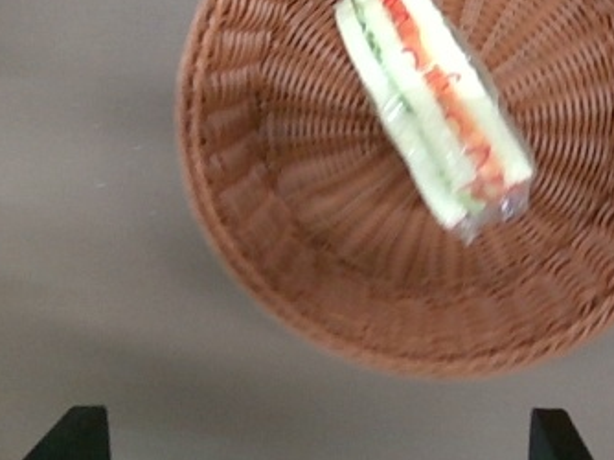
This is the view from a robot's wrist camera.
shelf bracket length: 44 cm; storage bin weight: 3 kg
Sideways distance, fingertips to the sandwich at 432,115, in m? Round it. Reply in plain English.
Best guess: 0.04 m right.
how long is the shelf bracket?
the shelf bracket is 44 cm long.
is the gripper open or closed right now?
the gripper is open, with its two fingers far apart.
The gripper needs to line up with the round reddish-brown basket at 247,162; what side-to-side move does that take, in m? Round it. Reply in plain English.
0.06 m left, more or less.
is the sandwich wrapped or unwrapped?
it's wrapped in clear plastic.
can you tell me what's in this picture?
a wrapped sandwich sits in a round woven brown basket on a plain grey surface, with two dark gripper tips at the bottom edge.
